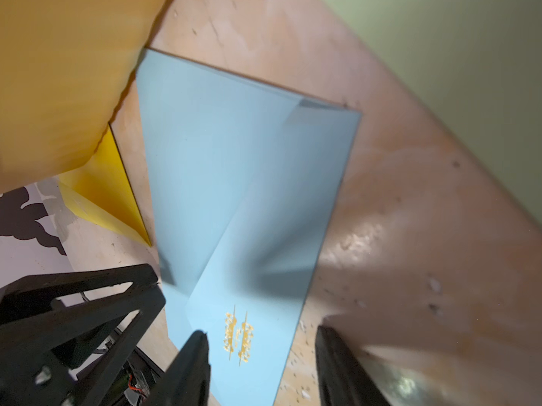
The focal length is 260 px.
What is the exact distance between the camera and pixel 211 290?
0.483 ft

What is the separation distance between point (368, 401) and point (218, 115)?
0.091 m

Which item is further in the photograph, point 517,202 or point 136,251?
point 136,251

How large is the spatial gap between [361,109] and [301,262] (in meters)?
0.053

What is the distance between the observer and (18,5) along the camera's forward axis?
0.183 ft

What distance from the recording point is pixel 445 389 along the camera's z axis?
0.245 ft

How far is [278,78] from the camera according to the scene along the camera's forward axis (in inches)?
2.87

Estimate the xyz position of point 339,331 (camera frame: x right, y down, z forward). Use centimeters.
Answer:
(2.5, 4.3, 9.4)

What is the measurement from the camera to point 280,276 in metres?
0.104

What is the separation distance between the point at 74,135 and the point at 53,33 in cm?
7.7

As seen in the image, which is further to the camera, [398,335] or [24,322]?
[24,322]

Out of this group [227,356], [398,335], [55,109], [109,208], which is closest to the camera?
[398,335]

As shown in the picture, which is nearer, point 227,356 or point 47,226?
point 227,356

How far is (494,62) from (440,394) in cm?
8.1

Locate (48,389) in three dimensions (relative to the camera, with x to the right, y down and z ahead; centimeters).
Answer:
(-11.7, 9.1, 13.2)

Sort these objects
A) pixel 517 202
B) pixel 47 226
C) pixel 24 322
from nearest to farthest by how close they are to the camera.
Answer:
pixel 517 202 < pixel 24 322 < pixel 47 226

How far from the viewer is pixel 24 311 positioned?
0.523 feet

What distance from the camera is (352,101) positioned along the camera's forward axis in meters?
0.063

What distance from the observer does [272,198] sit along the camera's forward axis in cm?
9.1

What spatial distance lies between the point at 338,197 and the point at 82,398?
177mm

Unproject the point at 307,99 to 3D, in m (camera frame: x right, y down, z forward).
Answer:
(0.010, -0.027, 0.070)

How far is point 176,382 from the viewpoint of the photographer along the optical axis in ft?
0.227
